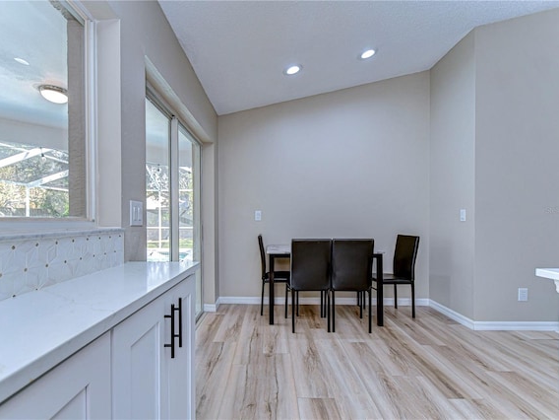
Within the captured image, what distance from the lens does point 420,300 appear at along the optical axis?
3.76 m

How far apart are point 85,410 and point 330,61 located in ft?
10.4

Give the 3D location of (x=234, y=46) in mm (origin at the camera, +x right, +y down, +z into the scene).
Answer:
(-359, -1292, 2355)

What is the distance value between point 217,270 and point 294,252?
1.21m

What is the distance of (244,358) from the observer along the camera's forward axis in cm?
226

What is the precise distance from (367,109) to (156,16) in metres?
2.75

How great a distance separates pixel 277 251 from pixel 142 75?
2103 mm

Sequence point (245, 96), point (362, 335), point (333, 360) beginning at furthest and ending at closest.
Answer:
point (245, 96) → point (362, 335) → point (333, 360)

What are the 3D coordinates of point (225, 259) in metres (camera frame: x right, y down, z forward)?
(-0.69, 0.64, 3.79)

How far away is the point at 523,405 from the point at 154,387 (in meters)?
2.05

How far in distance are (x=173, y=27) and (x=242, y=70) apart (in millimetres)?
830

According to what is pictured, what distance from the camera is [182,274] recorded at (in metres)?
1.09

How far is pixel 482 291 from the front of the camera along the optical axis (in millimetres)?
2954

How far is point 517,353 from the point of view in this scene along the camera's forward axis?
245cm

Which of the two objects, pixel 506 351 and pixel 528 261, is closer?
pixel 506 351

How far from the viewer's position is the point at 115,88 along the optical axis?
50.4 inches

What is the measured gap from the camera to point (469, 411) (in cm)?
169

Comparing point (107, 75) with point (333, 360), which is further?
point (333, 360)

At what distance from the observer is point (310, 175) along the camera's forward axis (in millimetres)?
3788

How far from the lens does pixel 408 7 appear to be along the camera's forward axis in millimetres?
2439

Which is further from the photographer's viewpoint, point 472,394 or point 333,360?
point 333,360

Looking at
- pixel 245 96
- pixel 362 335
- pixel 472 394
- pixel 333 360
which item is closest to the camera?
pixel 472 394

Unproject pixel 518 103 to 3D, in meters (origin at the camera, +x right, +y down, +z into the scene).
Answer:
(2.27, -1.02, 2.97)
